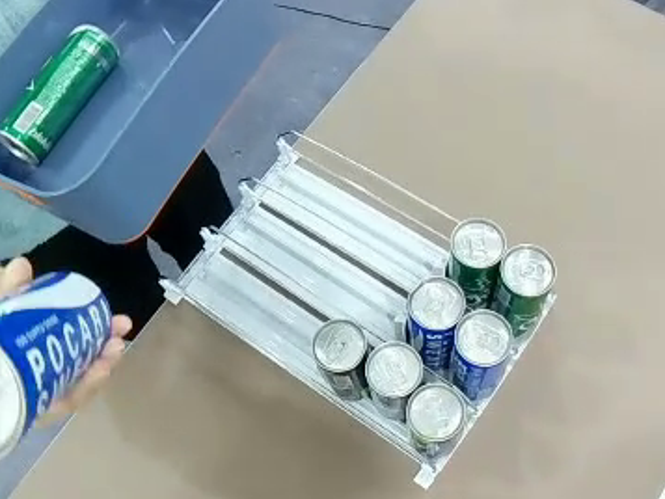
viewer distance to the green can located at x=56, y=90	56.8 cm
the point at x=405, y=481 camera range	66.5 cm
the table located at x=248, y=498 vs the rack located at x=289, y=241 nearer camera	the table
